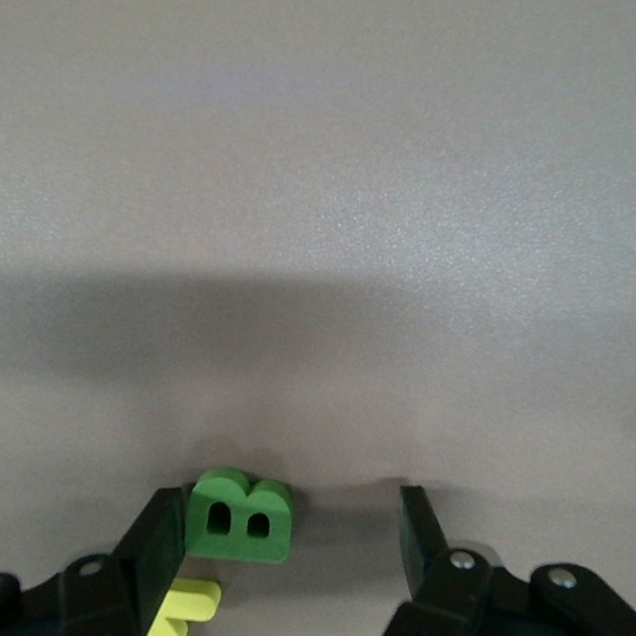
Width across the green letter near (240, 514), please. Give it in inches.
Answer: 1.2in.
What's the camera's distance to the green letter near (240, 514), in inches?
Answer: 5.9in.
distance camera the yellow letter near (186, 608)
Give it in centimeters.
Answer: 15.2cm.
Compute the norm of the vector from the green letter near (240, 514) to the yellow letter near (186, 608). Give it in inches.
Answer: 1.3in.
